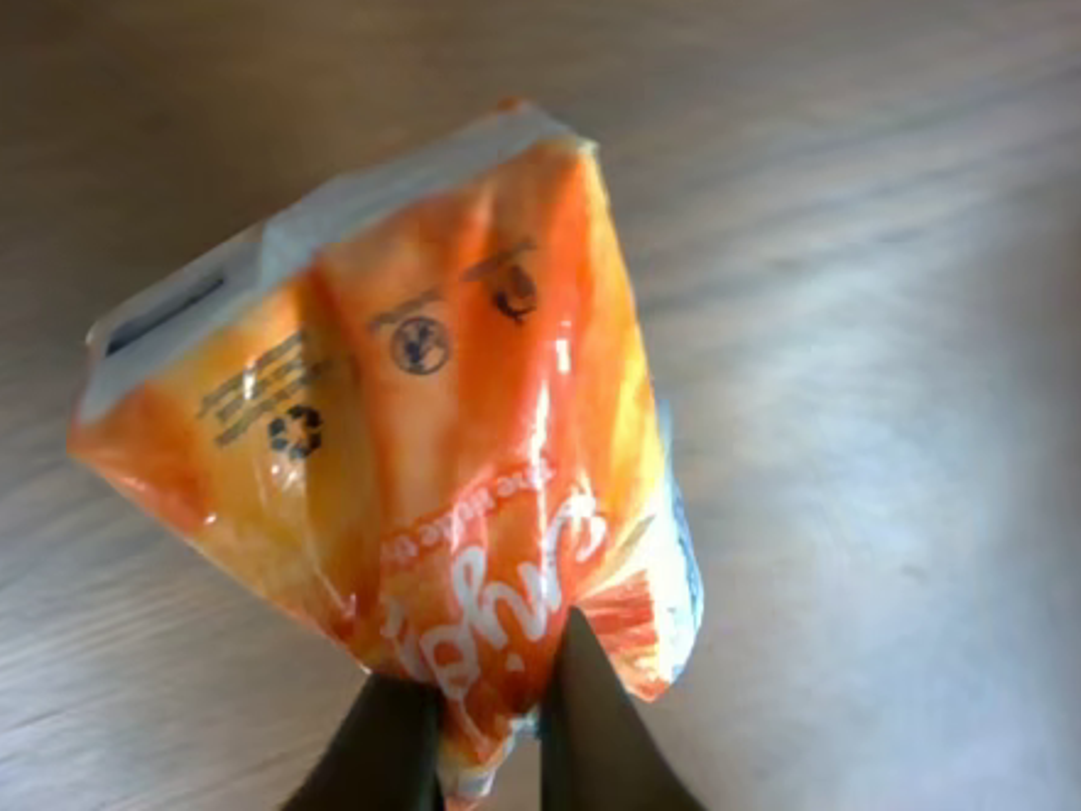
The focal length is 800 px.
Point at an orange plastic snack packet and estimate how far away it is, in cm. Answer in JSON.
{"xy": [368, 403], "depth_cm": 7.8}
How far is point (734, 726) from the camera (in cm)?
20.0
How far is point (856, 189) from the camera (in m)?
0.150
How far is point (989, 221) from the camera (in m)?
0.158
